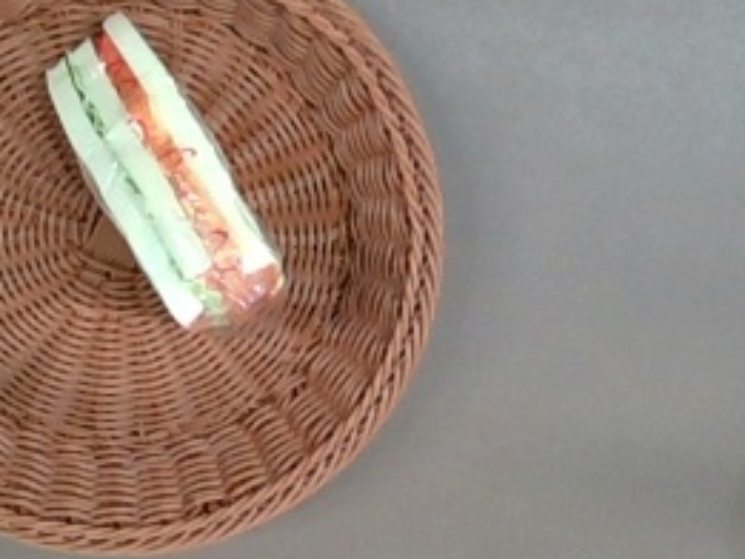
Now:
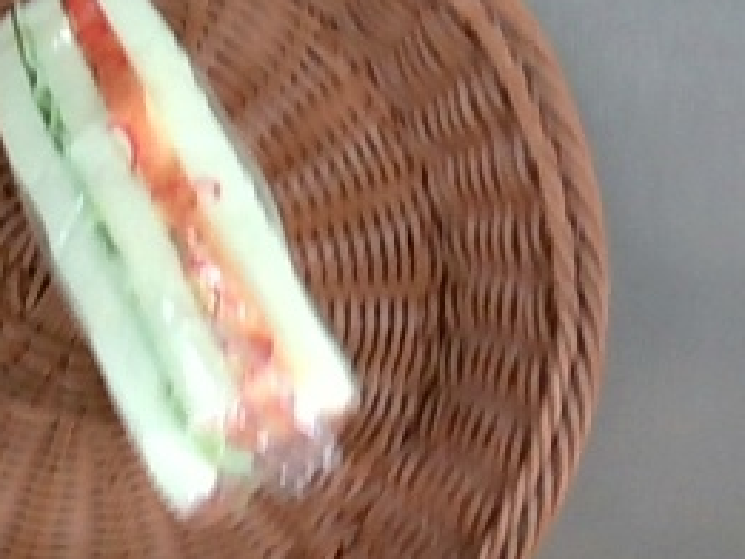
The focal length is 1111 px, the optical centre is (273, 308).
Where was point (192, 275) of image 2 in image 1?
[182, 199]
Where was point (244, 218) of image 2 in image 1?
[209, 166]
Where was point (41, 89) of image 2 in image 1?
[87, 102]
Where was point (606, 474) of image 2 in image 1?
[472, 336]
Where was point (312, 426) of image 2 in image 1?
[252, 276]
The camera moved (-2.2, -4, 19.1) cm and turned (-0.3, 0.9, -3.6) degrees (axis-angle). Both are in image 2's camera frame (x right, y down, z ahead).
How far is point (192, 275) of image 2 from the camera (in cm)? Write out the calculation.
Same point in image 1: (182, 199)
Lens distortion: small
With the camera's turn undone = (182, 199) rotated by (0.3, -0.9, 3.6) degrees = (172, 187)
Parallax in y = 187 - 275 = -88 px
Pixels from centre = 187 - 308 = -121 px
Depth = (focal length · move down - pixels from centre · move ahead) / parallax = (1111 · (-4) - (-121) · 19.1) / (-88) = (-4444 - (-2311.1)) / (-88) = -2132.9 / (-88) = 24.2 cm
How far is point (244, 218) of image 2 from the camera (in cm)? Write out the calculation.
Same point in image 1: (209, 166)
Lens distortion: small
With the camera's turn undone = (209, 166) rotated by (0.3, -0.9, 3.6) degrees = (201, 156)
Parallax in y = 156 - 218 = -62 px
Pixels from centre = 156 - 308 = -152 px
Depth = (focal length · move down - pixels from centre · move ahead) / parallax = (1111 · (-4) - (-152) · 19.1) / (-62) = (-4444 - (-2903.2)) / (-62) = -1540.8 / (-62) = 24.9 cm
